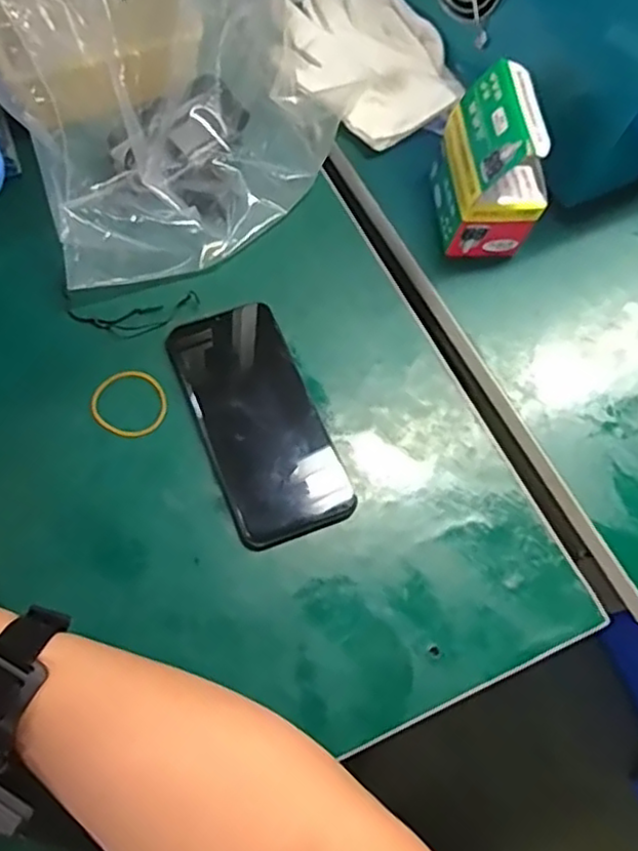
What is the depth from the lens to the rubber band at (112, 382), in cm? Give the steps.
Edge pixels: (89, 404), (167, 404)
Physical size across the line of sight ≈ 5.0 cm
Apparent size = 167 - 89 = 78 px
Focal length ≈ 670 px
Distance = focal length × physical size / apparent size = 670 × 5.0 / 78 = 42.9 cm
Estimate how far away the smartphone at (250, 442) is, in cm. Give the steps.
Edge pixels: (217, 314), (306, 535)
Physical size across the line of sight ≈ 15.0 cm
Apparent size = √((306 - 217)² + (535 - 314)²) = 238 px
Distance = focal length × physical size / apparent size = 670 × 15.0 / 238 = 42.2 cm
